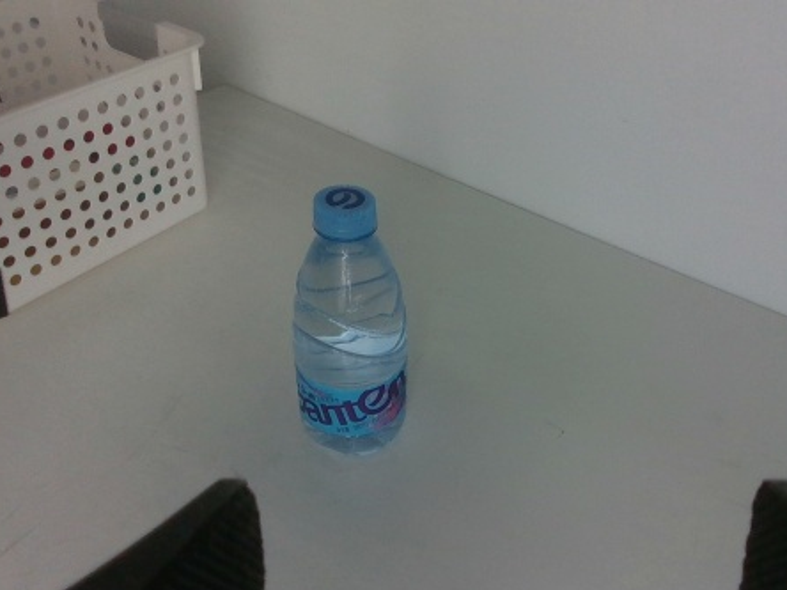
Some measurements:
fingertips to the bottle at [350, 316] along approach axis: 0.28 meters.
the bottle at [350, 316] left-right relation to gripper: Left.
